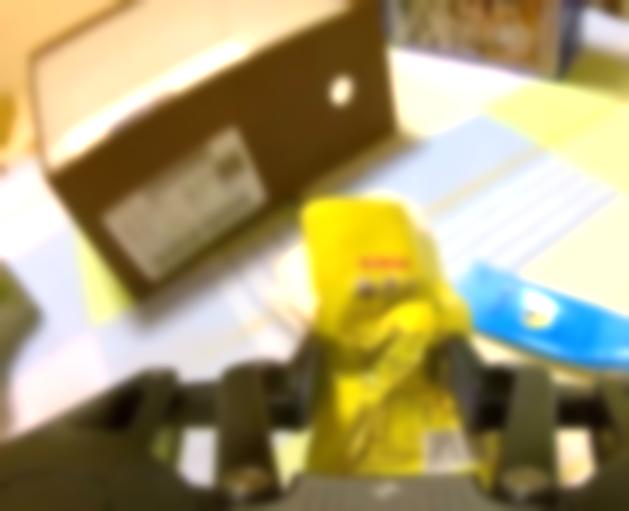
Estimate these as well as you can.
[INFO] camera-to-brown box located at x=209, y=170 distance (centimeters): 30
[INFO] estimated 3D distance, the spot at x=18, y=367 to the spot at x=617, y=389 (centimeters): 37
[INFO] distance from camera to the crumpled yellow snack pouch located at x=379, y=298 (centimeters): 14
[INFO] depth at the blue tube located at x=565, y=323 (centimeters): 22
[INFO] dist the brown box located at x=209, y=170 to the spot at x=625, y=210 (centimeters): 28
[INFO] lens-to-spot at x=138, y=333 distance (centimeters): 30
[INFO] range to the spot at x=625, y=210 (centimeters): 27
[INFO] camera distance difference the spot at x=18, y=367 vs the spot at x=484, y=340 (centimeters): 6
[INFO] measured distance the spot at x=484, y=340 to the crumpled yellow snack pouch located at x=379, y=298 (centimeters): 13
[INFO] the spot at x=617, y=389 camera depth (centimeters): 7
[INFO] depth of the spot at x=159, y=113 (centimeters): 25
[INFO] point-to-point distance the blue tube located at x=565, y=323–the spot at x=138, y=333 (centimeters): 26
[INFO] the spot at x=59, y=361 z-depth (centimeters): 30
